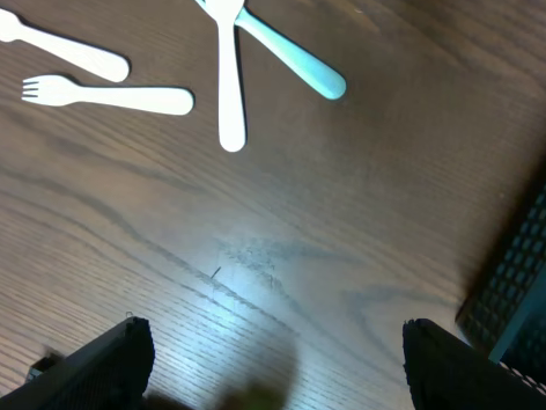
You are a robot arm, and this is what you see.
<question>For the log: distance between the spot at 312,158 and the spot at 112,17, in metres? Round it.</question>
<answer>0.22</answer>
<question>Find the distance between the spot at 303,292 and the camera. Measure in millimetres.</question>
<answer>329</answer>
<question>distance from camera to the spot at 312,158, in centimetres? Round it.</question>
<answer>32</answer>
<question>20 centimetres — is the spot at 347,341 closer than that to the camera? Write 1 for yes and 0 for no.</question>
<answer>0</answer>
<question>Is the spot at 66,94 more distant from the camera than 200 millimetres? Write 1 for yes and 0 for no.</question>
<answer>1</answer>
